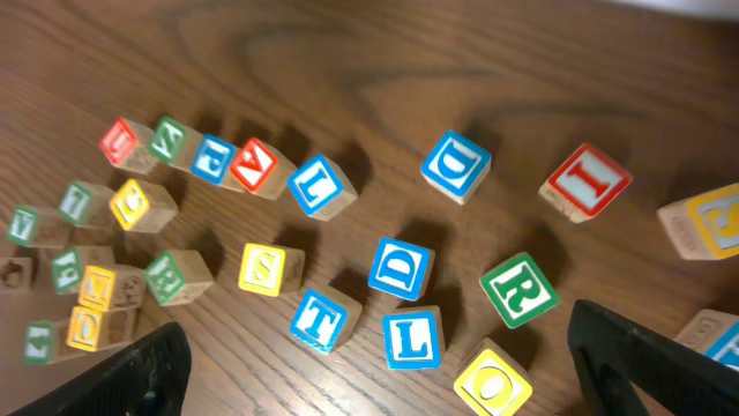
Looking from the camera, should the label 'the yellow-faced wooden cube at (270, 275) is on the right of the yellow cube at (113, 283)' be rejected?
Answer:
no
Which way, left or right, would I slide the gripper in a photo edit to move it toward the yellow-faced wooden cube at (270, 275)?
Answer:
left
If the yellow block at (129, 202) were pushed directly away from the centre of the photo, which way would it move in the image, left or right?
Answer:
left
